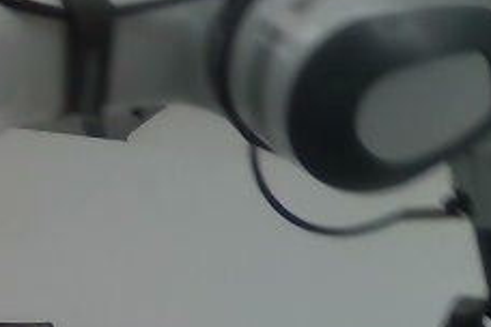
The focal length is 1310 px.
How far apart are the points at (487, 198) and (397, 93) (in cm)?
10.7
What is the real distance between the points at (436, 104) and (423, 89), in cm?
1.0
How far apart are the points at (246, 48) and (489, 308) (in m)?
0.220
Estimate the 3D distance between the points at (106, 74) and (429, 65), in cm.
16.8
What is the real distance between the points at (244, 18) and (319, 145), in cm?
8.7
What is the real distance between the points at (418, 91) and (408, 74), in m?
0.010
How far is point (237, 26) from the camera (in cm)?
63.0
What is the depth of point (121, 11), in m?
0.635
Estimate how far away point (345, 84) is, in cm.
57.3
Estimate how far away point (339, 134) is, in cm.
58.1
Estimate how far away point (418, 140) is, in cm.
59.5
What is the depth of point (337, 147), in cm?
58.5
